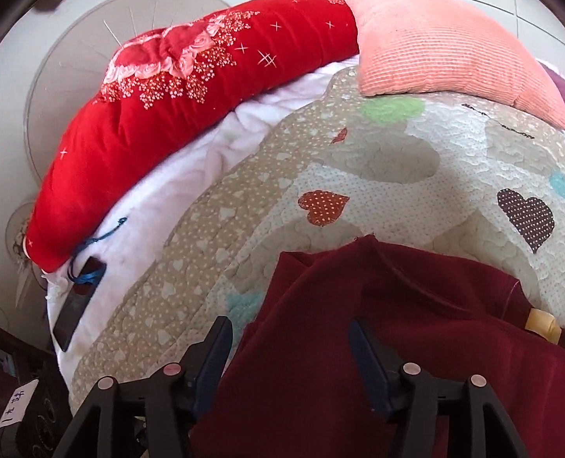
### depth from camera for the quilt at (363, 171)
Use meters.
Maybe 0.227 meters.

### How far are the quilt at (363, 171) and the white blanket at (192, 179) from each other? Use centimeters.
~22.4 centimeters

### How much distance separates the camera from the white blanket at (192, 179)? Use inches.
I'd say 12.5 inches.

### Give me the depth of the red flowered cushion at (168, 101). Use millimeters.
293 millimeters, roughly.

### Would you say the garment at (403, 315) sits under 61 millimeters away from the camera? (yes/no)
No

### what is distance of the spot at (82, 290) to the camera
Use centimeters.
Looks like 27.9 centimeters.

